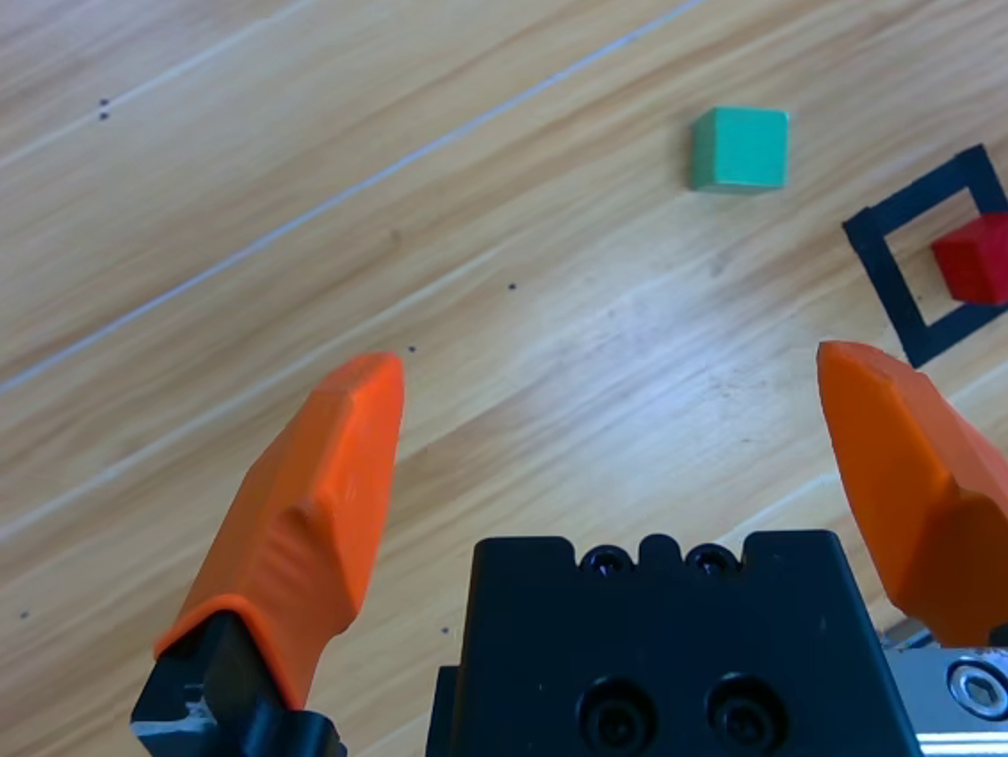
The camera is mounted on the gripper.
From the camera's view, the space between the small red cube located at (x=987, y=259) and the teal-green cube located at (x=738, y=141) lies on which side of the teal-green cube located at (x=738, y=141), right or left?
A. left
B. right
B
Which is horizontally closer to the image's right edge, the teal-green cube located at (x=738, y=141) or the small red cube located at (x=987, y=259)?
A. the teal-green cube
B. the small red cube
B
Reading the photo row by row from the bottom, which of the teal-green cube located at (x=738, y=141) or the small red cube located at (x=987, y=259) would you reach first?
A. the small red cube
B. the teal-green cube
A
Scanning this photo from bottom to top, which do you reach first, the teal-green cube located at (x=738, y=141) or the small red cube located at (x=987, y=259)?
A. the teal-green cube
B. the small red cube
B
